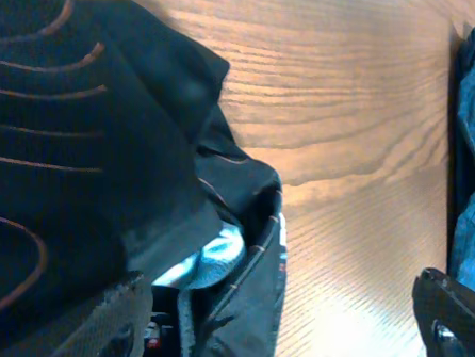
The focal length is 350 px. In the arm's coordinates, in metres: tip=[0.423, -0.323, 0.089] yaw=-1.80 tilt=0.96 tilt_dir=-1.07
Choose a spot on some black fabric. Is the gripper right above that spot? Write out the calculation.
Black fabric: at (97, 172)
Where the gripper would land: (169, 263)
Error right in the picture ~ -0.036 m
Error up in the picture ~ 0.032 m
Picture right, in the arm's axes = (cos(yaw), sin(yaw)) = (cos(-1.80), sin(-1.80)) = (-0.227, -0.974)
Picture up, in the arm's axes = (-sin(yaw), cos(yaw)) = (0.974, -0.227)
Move = error right * picture right + error up * picture up = -0.036 * (-0.227, -0.974) + 0.032 * (0.974, -0.227) = (0.039, 0.028) m
Goal = tip + move = (0.423, -0.323) + (0.039, 0.028) = (0.462, -0.295) m
Length of the move = sqrt(0.039**2 + 0.028**2) = 0.048 m
Lined up (within 0.02 m)? 0.048 >= 0.02, so no
